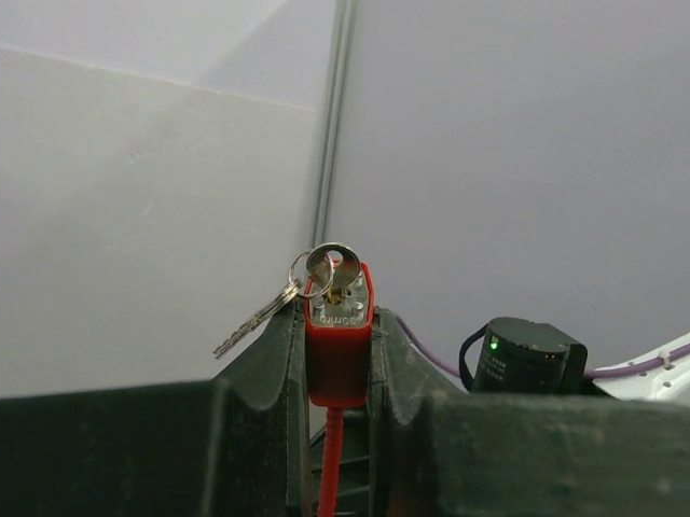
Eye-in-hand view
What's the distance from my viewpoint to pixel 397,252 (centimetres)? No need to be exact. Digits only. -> 98
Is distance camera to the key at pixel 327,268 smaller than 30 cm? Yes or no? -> Yes
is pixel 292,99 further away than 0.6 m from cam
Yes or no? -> Yes
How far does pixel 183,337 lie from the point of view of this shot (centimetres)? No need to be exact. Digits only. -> 85
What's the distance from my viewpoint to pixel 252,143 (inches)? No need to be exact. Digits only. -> 34
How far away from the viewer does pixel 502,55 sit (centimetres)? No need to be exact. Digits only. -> 80
